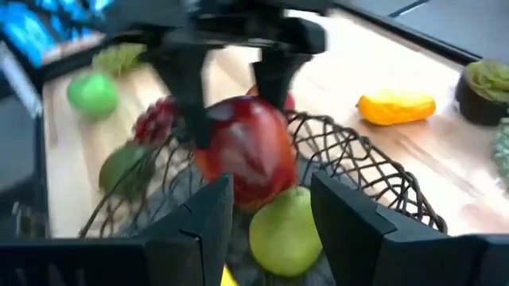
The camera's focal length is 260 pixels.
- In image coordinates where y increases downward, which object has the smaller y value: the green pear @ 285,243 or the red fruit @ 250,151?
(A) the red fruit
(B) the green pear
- (A)
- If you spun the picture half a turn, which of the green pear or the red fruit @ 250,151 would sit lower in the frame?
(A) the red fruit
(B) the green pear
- (A)
